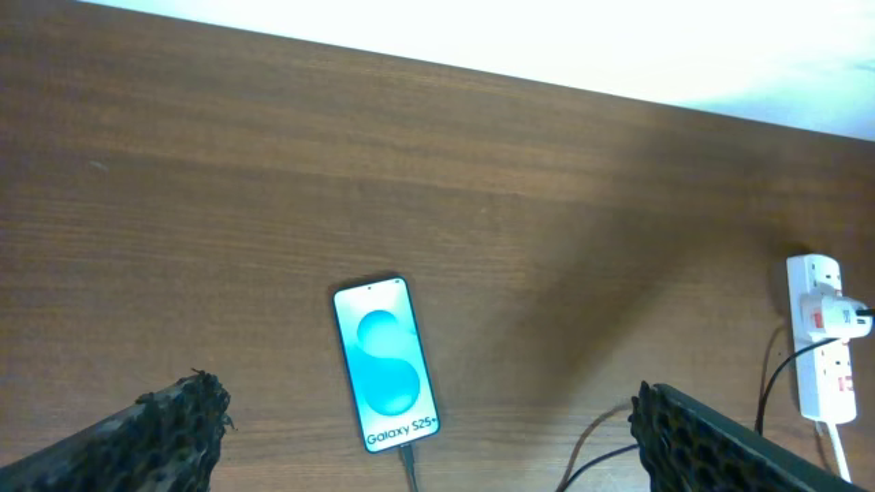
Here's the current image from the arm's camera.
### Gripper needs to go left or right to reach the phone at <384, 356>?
Left

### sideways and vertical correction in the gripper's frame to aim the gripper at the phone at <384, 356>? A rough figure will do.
Left: 5 cm and down: 22 cm

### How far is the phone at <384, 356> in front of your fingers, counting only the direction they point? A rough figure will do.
27 cm

